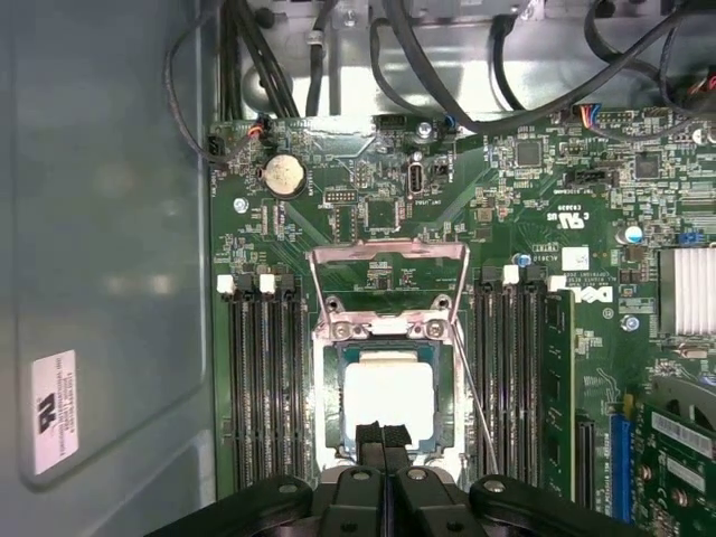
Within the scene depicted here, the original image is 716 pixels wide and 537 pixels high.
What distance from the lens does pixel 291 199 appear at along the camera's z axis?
22.8 cm

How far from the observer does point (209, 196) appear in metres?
0.232

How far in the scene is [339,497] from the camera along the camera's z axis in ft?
0.328

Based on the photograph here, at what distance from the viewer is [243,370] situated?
0.751 feet

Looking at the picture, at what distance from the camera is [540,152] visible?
222mm

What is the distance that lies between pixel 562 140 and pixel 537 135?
0.012 metres

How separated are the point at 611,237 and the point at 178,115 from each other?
0.213 metres

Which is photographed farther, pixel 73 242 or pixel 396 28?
pixel 396 28

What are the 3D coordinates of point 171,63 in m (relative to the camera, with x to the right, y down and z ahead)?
(-0.080, -0.091, 0.189)

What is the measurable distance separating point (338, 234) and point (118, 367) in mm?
118

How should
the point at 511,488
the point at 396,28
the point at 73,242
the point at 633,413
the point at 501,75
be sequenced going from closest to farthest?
the point at 511,488 → the point at 73,242 → the point at 396,28 → the point at 633,413 → the point at 501,75

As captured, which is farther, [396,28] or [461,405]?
[461,405]

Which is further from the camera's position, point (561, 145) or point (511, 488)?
point (561, 145)

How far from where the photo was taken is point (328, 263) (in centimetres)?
22.8

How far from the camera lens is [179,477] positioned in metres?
0.198

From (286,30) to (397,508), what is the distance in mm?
239

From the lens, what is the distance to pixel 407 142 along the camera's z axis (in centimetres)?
22.5

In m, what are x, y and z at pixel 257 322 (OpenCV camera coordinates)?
(-0.051, 0.025, 0.226)

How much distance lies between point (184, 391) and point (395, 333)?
0.103 meters

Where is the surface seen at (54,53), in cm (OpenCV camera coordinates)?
(-8.3, -6.0, 11.9)

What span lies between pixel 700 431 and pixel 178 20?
27.5 cm

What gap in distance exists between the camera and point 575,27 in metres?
0.233

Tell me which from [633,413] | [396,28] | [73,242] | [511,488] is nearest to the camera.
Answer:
[511,488]
